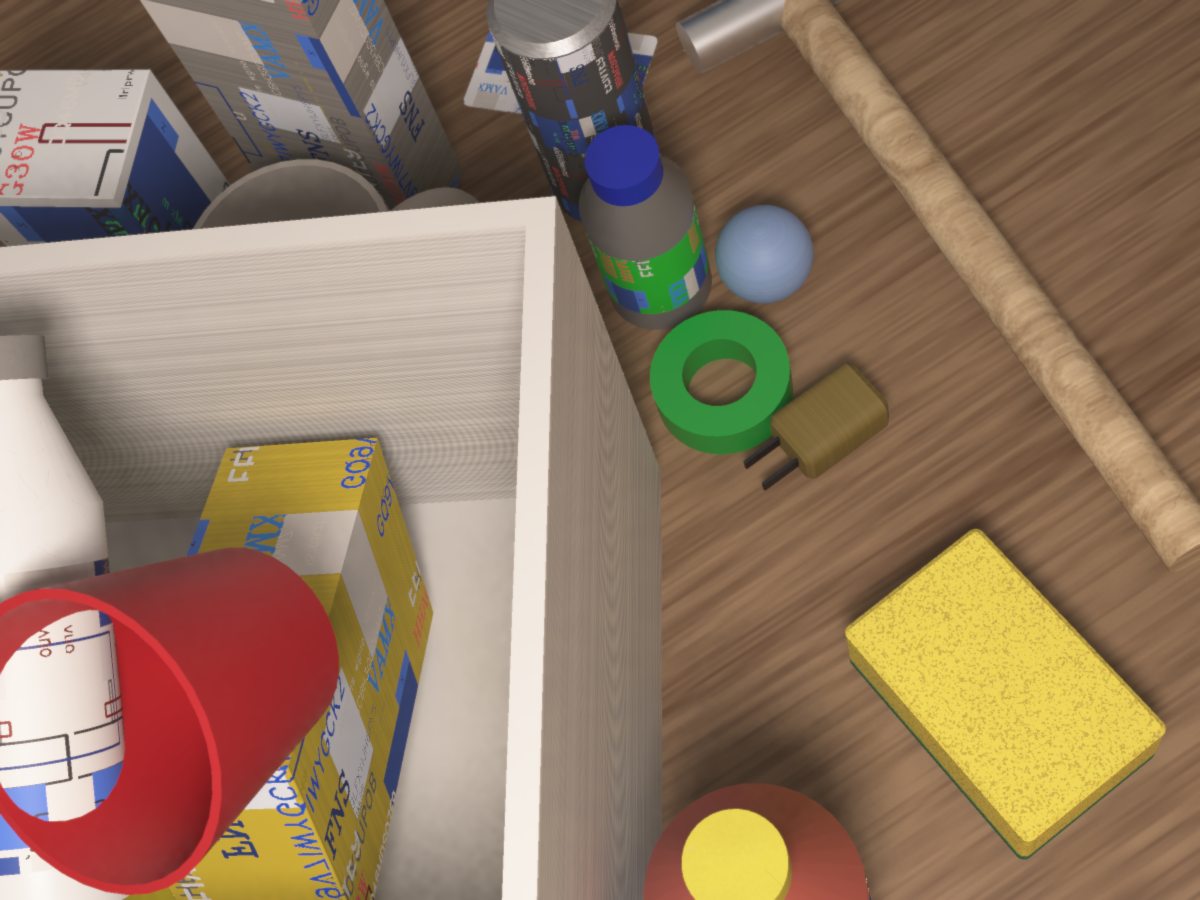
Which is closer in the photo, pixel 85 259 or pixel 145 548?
pixel 85 259

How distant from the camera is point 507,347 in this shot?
23.47 inches

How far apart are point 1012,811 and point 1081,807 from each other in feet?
0.102

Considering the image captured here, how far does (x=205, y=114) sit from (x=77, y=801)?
17.68 inches

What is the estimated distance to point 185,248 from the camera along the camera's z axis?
1.774 ft

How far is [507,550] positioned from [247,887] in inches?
7.70

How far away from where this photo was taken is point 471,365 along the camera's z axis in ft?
1.999

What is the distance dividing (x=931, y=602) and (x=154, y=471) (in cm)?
32.4

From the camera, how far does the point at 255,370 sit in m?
0.615

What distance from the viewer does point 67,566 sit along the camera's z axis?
1.622 feet

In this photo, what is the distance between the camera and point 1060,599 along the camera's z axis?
2.183 feet

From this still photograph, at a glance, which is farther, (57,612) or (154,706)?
(154,706)

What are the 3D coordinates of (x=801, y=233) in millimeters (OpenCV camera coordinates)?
(86, -93, 716)

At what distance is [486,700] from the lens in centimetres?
68.9

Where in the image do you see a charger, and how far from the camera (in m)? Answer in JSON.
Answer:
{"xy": [825, 424], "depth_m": 0.689}

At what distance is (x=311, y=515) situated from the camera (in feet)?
2.026

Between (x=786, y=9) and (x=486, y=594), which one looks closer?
(x=486, y=594)

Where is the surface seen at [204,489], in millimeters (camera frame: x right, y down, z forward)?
(-170, 17, 720)
